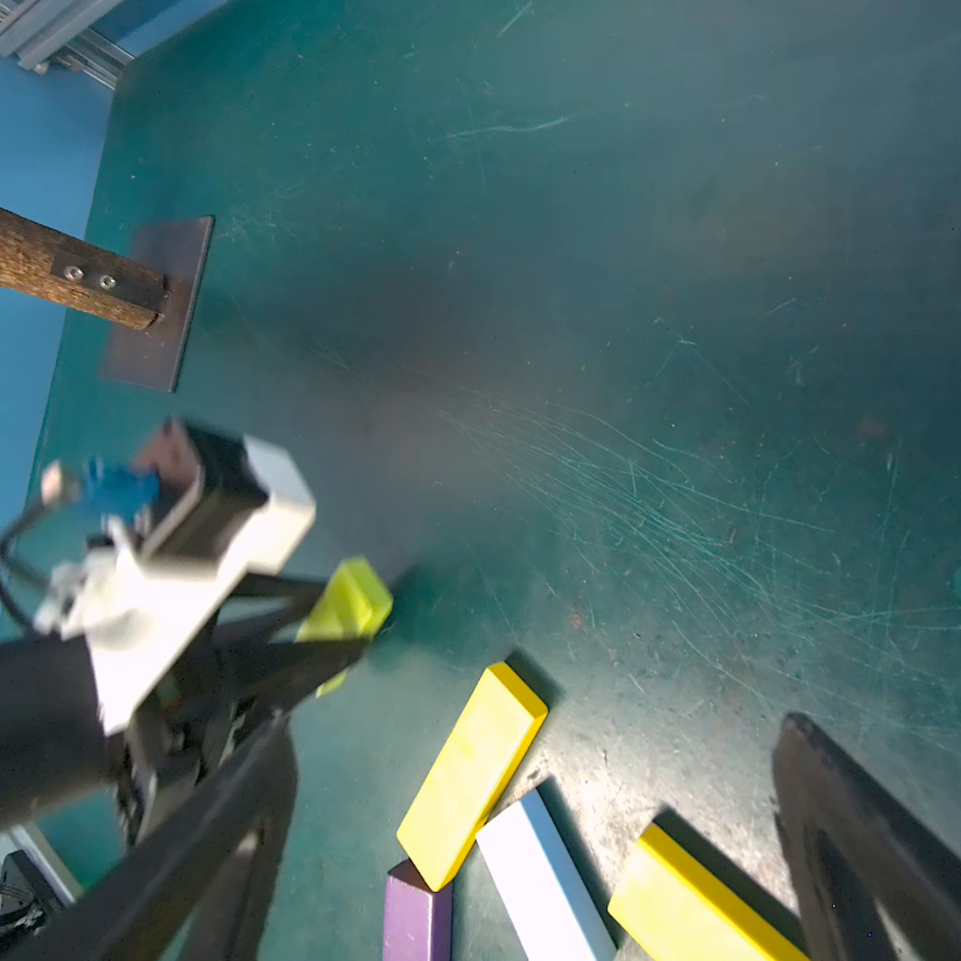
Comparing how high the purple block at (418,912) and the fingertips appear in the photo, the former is lower.
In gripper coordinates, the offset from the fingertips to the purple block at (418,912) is 1.9 inches to the left, 7.5 inches down and 2.7 inches forward.
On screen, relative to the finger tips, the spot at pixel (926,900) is lower.
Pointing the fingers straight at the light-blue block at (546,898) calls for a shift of 0.4 inches to the right and 6.1 inches down.
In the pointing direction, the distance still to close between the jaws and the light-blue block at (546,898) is 2.2 inches.
